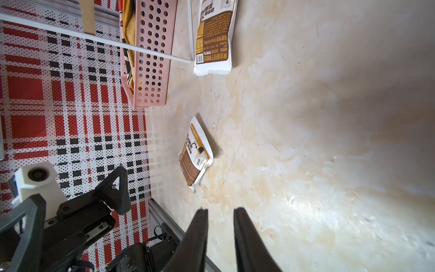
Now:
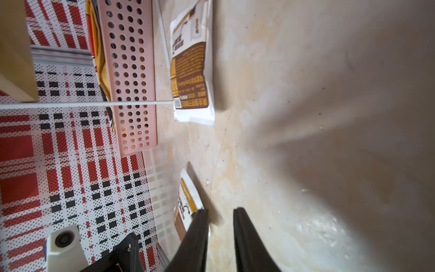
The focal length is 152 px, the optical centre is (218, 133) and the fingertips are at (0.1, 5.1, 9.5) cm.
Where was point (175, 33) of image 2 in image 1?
[206, 2]
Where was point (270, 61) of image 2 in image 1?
[275, 30]
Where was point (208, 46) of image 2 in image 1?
[233, 15]
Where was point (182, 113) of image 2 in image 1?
[201, 68]
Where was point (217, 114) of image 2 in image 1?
[232, 69]
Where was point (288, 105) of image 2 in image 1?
[282, 58]
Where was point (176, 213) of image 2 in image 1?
[184, 151]
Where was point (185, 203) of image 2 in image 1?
[193, 141]
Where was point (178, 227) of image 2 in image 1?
[184, 162]
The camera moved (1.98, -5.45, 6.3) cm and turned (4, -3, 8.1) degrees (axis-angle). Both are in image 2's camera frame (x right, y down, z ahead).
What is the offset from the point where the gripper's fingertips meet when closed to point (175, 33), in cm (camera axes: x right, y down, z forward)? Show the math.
In image 1: (206, 2)
Lens distortion: small
Without the rotation = (206, 2) rotated by (-4, 3, -8.1) degrees = (198, 22)
Parallax in x = 198 - 175 = 23 px
Pixels from centre = 198 - 218 = -20 px
Depth = (focal length × move right - pixels from centre × move ahead) / parallax = (152 × 1.98 - (-20) × 6.3) / 23 = (300.96 - (-126)) / 23 = 426.96 / 23 = 18.6 cm
Right of the camera ≈ -5.3 cm
Down from the camera ≈ -11.4 cm
From the fingertips = (right, down, depth) - fingertips = (-5.3, -11.4, 18.6) - (0.1, 5.1, 9.5) = (-5.4, -16.5, 9.1) cm
Between the fingers? no
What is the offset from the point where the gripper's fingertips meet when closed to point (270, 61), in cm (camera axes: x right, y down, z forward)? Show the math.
In image 1: (275, 30)
Lens distortion: small, but non-square pixels can throw off triangulation
Depth by eye ≈ 10.5 cm
Right of the camera ≈ 3.6 cm
Down from the camera ≈ -4.6 cm
From the fingertips = (right, down, depth) - fingertips = (3.6, -4.6, 10.5) - (0.1, 5.1, 9.5) = (3.5, -9.7, 1.0) cm
Between the fingers? no
